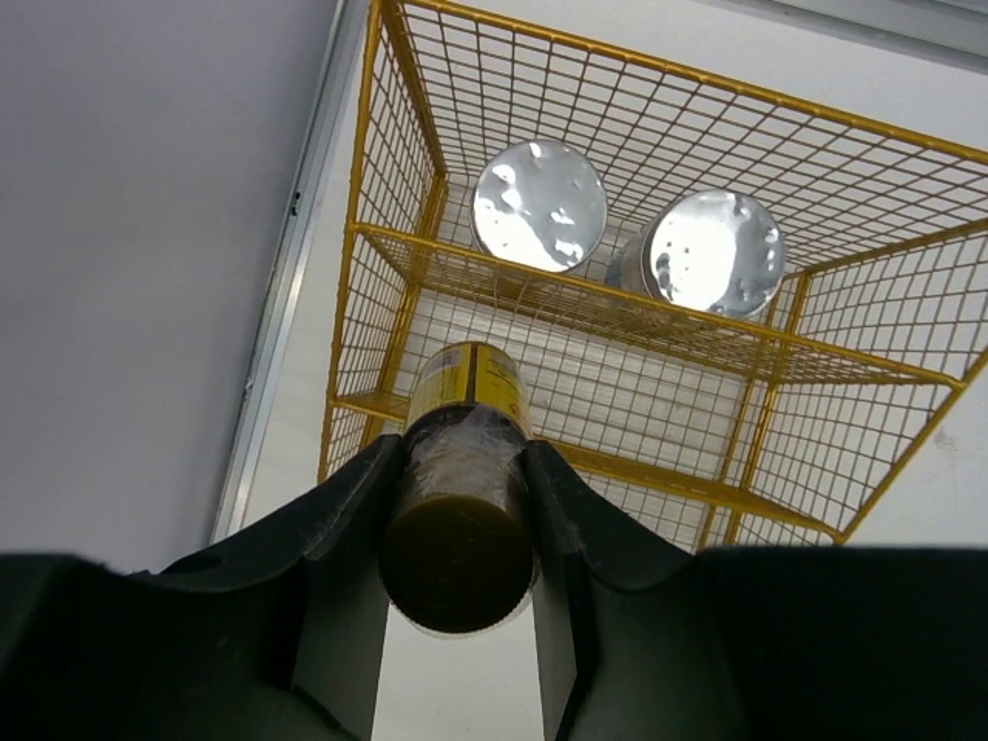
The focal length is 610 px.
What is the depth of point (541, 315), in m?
0.433
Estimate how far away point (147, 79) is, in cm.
29.6
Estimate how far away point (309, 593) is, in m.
0.072
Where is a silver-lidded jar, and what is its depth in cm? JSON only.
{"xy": [541, 199], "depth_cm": 25.1}
